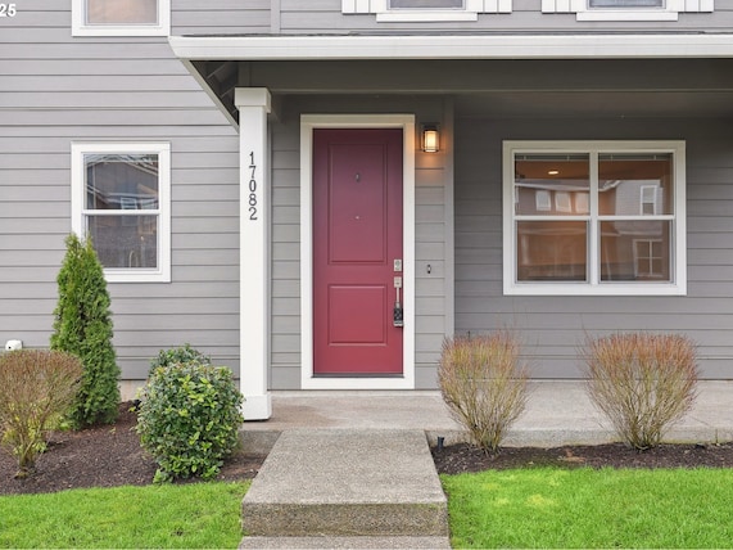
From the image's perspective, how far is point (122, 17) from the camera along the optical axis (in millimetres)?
5945

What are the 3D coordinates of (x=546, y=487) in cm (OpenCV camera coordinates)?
(97, 115, 335)

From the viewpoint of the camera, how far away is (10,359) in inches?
148

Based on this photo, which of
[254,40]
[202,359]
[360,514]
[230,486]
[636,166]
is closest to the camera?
[360,514]

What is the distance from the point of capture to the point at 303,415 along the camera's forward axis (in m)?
4.60

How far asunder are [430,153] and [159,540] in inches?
149

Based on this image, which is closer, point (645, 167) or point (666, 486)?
point (666, 486)

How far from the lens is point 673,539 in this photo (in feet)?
9.08

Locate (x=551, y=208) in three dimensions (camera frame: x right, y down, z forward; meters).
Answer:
(1.83, -0.65, 6.13)

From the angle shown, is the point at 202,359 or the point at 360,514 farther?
the point at 202,359

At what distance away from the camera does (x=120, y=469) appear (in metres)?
3.82

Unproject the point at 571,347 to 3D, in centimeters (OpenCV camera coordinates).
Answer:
(200, 71, 602)

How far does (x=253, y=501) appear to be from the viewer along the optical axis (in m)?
2.94

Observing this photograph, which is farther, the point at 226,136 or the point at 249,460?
the point at 226,136

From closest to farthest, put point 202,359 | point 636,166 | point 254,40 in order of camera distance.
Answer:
point 254,40 → point 202,359 → point 636,166

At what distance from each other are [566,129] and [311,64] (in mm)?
2840

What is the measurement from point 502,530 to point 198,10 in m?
5.22

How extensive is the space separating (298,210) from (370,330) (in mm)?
1263

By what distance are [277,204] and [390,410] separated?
2.10m

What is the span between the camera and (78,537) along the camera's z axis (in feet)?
9.51

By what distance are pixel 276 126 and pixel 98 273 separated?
197 centimetres

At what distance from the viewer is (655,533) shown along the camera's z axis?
282 centimetres

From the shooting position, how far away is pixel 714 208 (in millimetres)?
6060
